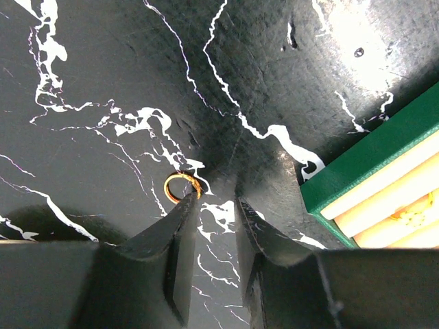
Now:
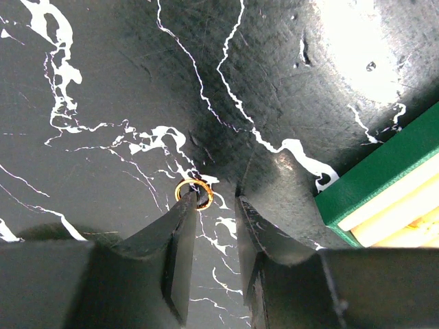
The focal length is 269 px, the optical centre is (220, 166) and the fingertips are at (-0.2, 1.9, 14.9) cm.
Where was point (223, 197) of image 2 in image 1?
[208, 183]
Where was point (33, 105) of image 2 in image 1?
[18, 82]
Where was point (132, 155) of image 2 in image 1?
[117, 137]
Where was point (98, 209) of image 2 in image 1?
[84, 191]
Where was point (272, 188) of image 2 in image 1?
[258, 175]
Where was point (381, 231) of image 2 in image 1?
[364, 221]
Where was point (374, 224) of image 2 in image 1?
[358, 214]
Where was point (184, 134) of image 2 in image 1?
[169, 116]
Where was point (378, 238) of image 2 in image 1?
[361, 228]
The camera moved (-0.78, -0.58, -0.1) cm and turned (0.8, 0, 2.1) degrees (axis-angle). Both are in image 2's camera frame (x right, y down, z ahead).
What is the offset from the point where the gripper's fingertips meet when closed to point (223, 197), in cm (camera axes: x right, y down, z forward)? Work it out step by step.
In image 1: (208, 183)
Lens distortion: small
Without the rotation = (208, 183) rotated by (-0.8, 0, -2.1) degrees = (209, 187)
Disparity in x = 209 - 223 = -14 px
Pixels from centre = 209 - 220 = -11 px
Depth = (focal length * move right - pixels from centre * move ahead) / disparity = (269 * (-0.78) - (-11) * (-0.1)) / (-14) = (-209.82 - 1.1) / (-14) = -210.92 / (-14) = 15.1 cm
Right of the camera = (x - centre x) * depth / focal length = (223 - 220) * 15.1 / 269 = 0.2 cm
Down from the camera = (y - centre y) * depth / focal length = (197 - 166) * 15.1 / 269 = 1.7 cm
Offset = (right, down, depth) - fingertips = (0.2, 1.7, 15.1) - (-0.2, 1.9, 14.9) = (0.4, -0.2, 0.2) cm
Between the fingers? yes
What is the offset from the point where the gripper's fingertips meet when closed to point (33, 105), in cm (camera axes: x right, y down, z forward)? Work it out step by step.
In image 1: (18, 82)
Lens distortion: small
Without the rotation = (18, 82) rotated by (-0.8, 0, -2.1) degrees = (16, 94)
Disparity in x = 16 - 33 = -17 px
Pixels from centre = 16 - 220 = -204 px
Depth = (focal length * move right - pixels from centre * move ahead) / disparity = (269 * (-0.78) - (-204) * (-0.1)) / (-17) = (-209.82 - 20.4) / (-17) = -230.22 / (-17) = 13.5 cm
Right of the camera ≈ -9.6 cm
Down from the camera ≈ -3.1 cm
Offset = (right, down, depth) - fingertips = (-9.6, -3.1, 13.5) - (-0.2, 1.9, 14.9) = (-9.4, -5.0, -1.4) cm
Between the fingers? no
